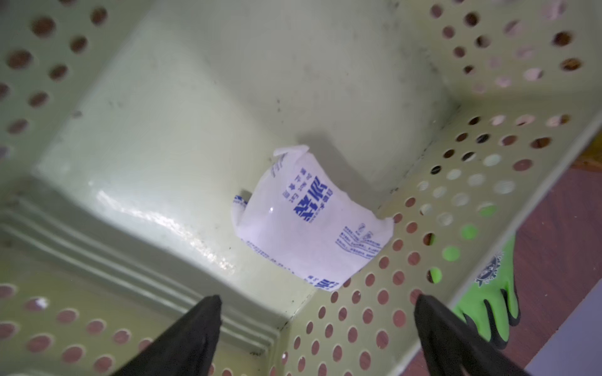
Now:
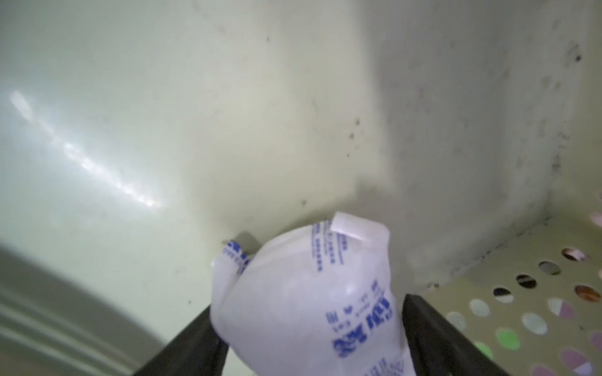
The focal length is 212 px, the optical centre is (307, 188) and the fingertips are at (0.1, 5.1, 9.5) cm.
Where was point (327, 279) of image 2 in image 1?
[278, 178]
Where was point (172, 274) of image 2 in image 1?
[214, 230]
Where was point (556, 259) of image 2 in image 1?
[465, 129]
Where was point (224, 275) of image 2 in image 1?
[236, 212]
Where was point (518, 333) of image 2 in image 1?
[445, 185]
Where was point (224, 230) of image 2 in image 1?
[231, 194]
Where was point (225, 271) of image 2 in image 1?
[236, 210]
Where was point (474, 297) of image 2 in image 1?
[419, 181]
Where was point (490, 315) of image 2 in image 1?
[429, 185]
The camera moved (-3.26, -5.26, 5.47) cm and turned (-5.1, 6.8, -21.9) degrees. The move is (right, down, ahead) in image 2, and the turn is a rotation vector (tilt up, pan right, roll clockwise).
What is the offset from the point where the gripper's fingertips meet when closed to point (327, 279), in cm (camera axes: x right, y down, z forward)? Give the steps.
Match in image 1: (278, 178)
Lens distortion: small
Without the rotation = (278, 178) rotated by (5.1, -6.8, 21.9) degrees = (262, 144)
Disparity in y = 144 - 279 = -135 px
Pixels from centre = 144 - 188 = -44 px
Depth = (focal length * move down - pixels from centre * move ahead) / disparity = (212 * (-5.26) - (-44) * 5.47) / (-135) = (-1115.12 - (-240.68)) / (-135) = -874.44 / (-135) = 6.5 cm
Right of the camera ≈ 0.6 cm
Down from the camera ≈ 2.6 cm
From the fingertips = (right, down, depth) - fingertips = (0.6, 2.6, 6.5) - (0.1, 5.1, 9.5) = (0.5, -2.5, -3.0) cm
Between the fingers? no
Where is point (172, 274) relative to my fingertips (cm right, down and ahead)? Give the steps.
Match in image 1: (214, 230)
Lens distortion: small
Without the rotation = (214, 230) rotated by (5.1, -6.8, 21.9) degrees = (177, 169)
Disparity in y = 169 - 274 = -105 px
Pixels from centre = 169 - 188 = -19 px
Depth = (focal length * move down - pixels from centre * move ahead) / disparity = (212 * (-5.26) - (-19) * 5.47) / (-105) = (-1115.12 - (-103.93)) / (-105) = -1011.19 / (-105) = 9.6 cm
Right of the camera ≈ -6.1 cm
Down from the camera ≈ 3.7 cm
From the fingertips = (right, down, depth) - fingertips = (-6.1, 3.7, 9.6) - (0.1, 5.1, 9.5) = (-6.2, -1.4, 0.1) cm
Between the fingers? no
